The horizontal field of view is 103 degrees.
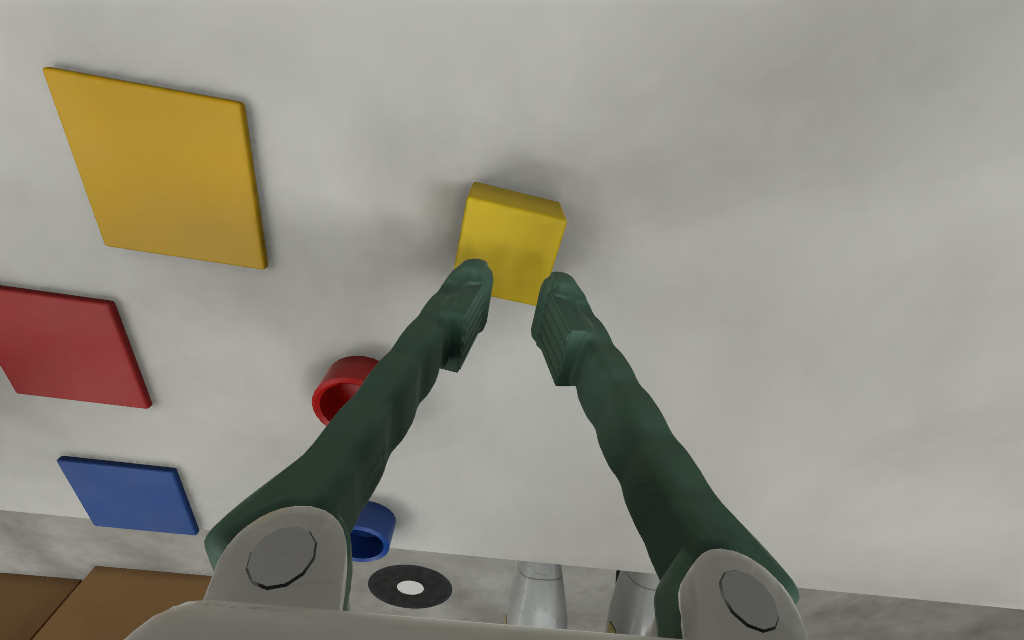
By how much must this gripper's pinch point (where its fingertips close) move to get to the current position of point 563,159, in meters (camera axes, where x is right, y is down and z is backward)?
(0.027, -0.077, -0.040)

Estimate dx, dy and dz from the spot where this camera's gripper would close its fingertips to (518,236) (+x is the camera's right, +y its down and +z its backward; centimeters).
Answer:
(0.3, -3.3, -2.5)

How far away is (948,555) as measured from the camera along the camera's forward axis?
15.91 inches

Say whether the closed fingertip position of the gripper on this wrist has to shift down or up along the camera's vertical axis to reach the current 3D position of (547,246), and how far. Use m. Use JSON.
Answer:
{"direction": "up", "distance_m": 0.028}

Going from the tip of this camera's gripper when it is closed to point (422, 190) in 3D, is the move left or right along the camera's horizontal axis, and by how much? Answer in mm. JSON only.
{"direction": "left", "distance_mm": 50}

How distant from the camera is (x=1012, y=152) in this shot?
0.702ft

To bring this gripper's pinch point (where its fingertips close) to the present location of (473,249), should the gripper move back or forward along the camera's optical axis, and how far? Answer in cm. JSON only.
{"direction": "forward", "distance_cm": 2.9}

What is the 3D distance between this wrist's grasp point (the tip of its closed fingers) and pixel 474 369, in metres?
0.12

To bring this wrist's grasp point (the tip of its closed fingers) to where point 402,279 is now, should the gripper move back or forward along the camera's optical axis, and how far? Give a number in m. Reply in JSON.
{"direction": "forward", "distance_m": 0.076}

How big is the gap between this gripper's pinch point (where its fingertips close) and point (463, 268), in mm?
29

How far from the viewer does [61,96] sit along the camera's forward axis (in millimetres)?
197

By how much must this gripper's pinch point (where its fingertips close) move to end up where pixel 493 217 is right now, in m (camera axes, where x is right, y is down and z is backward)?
(-0.009, -0.041, -0.020)

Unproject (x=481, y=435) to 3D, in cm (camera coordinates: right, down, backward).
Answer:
(-2.4, 9.1, -32.1)

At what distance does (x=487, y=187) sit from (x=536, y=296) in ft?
0.21

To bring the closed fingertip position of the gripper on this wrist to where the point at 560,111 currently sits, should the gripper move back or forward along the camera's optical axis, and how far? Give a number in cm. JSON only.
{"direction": "forward", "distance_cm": 2.8}

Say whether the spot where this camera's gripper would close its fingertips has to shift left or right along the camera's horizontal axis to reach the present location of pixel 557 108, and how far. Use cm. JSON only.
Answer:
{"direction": "right", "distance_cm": 2.2}

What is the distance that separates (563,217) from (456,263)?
0.06 meters

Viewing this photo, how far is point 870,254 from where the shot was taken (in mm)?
243

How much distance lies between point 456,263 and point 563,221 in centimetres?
5.8

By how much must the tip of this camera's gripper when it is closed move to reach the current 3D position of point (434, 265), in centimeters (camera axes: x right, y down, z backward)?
(-4.7, -2.5, -7.1)
